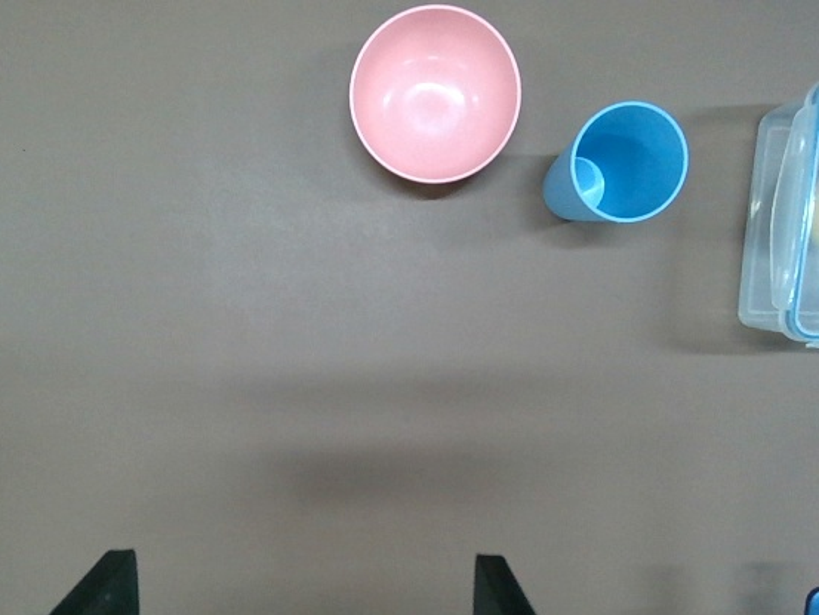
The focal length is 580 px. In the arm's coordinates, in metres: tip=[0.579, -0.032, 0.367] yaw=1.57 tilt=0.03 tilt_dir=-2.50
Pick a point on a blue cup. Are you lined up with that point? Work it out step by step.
Blue cup: pixel (622, 169)
Where the gripper would land: (341, 386)
Error right in the picture ≈ 0.237 m
Error up in the picture ≈ 0.185 m
Picture right, in the arm's axes = (cos(yaw), sin(yaw)) = (cos(1.57), sin(1.57)) = (0.001, 1.000)
Picture up, in the arm's axes = (-sin(yaw), cos(yaw)) = (-1.000, 0.001)
Move = error right * picture right + error up * picture up = 0.237 * (0.001, 1.000) + 0.185 * (-1.000, 0.001) = (-0.185, 0.237) m
Target = tip + move = (0.579, -0.032) + (-0.185, 0.237) = (0.394, 0.205) m
Length of the move = sqrt((-0.185)^2 + 0.237^2) = 0.301 m
Lined up (within 0.02 m)? 0.301 >= 0.02, so no
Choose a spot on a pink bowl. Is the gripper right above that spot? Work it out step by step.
Pink bowl: pixel (436, 92)
Where the gripper would land: (341, 386)
Error right in the picture ≈ 0.085 m
Error up in the picture ≈ 0.254 m
Picture right, in the arm's axes = (cos(yaw), sin(yaw)) = (cos(1.57), sin(1.57)) = (0.001, 1.000)
Picture up, in the arm's axes = (-sin(yaw), cos(yaw)) = (-1.000, 0.001)
Move = error right * picture right + error up * picture up = 0.085 * (0.001, 1.000) + 0.254 * (-1.000, 0.001) = (-0.254, 0.085) m
Target = tip + move = (0.579, -0.032) + (-0.254, 0.085) = (0.325, 0.053) m
Length of the move = sqrt((-0.254)^2 + 0.085^2) = 0.268 m
Lined up (within 0.02 m)? 0.268 >= 0.02, so no
